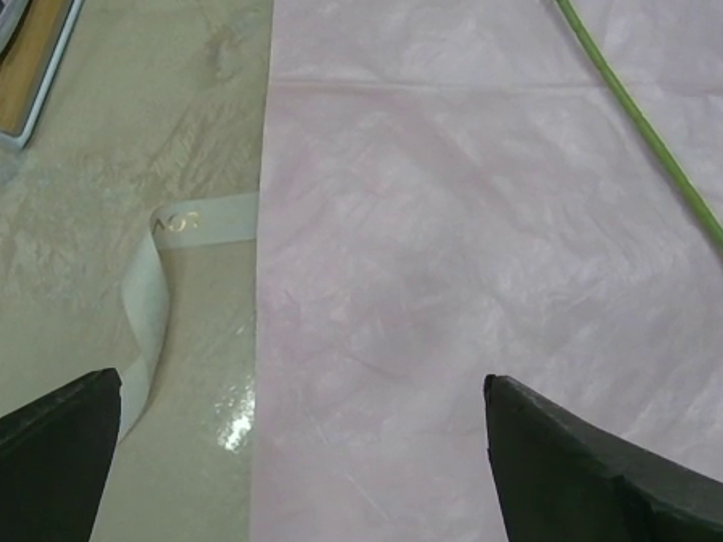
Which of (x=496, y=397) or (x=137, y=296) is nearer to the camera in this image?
(x=496, y=397)

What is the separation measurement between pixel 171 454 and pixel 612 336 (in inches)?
9.29

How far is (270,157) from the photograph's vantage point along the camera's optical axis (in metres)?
0.332

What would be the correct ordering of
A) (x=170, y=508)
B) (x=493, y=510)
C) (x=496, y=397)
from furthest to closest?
(x=170, y=508) → (x=493, y=510) → (x=496, y=397)

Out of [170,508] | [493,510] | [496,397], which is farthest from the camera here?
[170,508]

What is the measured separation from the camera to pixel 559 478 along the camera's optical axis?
0.102 meters

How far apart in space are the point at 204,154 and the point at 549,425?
274mm

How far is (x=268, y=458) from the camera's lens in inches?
12.78

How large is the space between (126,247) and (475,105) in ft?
0.659

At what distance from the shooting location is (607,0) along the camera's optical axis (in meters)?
0.319

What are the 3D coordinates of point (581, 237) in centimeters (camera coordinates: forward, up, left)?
(31.5, 1.6, -10.8)

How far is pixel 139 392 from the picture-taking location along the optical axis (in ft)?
1.098

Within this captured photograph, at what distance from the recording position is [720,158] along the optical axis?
0.310m

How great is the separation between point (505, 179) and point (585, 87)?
60 mm

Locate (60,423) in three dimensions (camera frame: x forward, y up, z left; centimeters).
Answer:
(11.1, -2.8, 5.5)

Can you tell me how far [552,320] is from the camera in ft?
1.030

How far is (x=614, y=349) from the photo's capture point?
0.310m

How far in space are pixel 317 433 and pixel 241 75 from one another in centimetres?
19.5

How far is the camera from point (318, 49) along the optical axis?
332 millimetres

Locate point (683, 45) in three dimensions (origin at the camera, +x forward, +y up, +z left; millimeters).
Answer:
(315, 110, -158)

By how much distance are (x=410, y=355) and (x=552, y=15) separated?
7.34 inches

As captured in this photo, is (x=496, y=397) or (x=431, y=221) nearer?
(x=496, y=397)

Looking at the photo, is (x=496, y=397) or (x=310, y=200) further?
(x=310, y=200)
